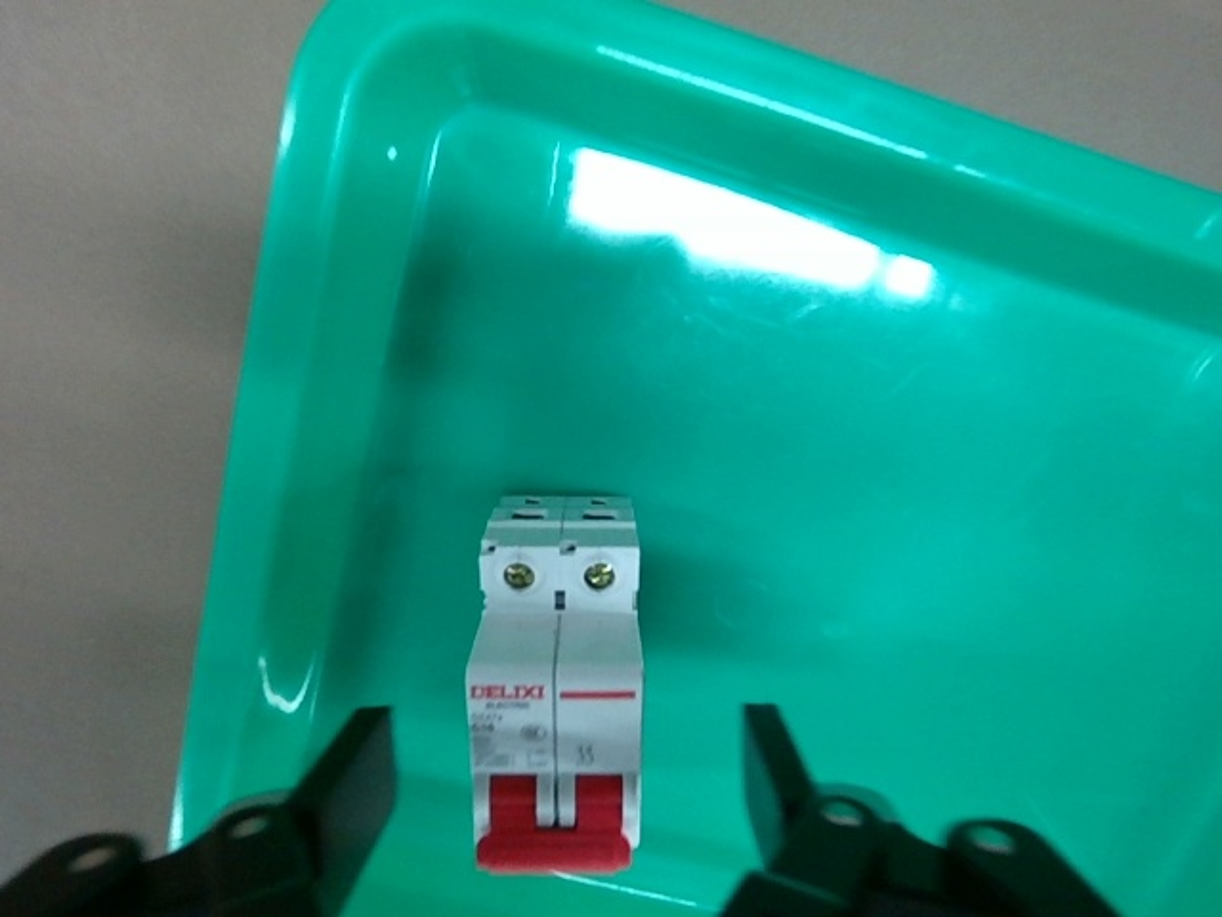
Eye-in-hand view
Input: How wide do my fingers need to spread to hold the breaker at pixel [558, 667]? In cm, please. Just the number.
Output: 3.5
Input: Estimate the camera's range to the breaker at pixel [558, 667]. In cm, please. Just the number.
Output: 14.7
Input: What would the breaker at pixel [558, 667] measure tip to tip? In cm, please. Just the number.
Output: 8.5
